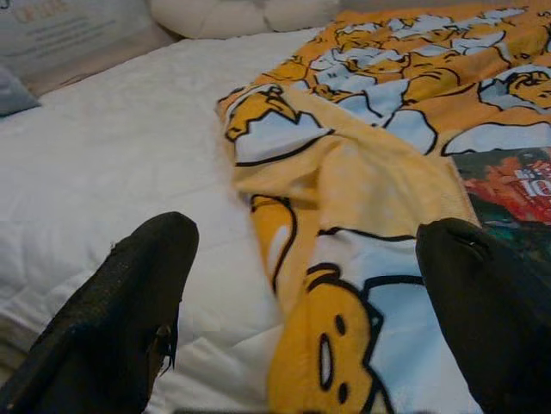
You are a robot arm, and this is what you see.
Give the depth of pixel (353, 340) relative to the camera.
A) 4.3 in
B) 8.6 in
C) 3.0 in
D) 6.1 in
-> B
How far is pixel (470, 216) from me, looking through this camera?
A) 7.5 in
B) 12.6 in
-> B
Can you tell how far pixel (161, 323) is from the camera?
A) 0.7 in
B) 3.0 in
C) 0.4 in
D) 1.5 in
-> B
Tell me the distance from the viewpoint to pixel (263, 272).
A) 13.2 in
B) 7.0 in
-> A
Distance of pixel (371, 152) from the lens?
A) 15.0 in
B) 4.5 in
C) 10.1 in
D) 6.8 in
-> A
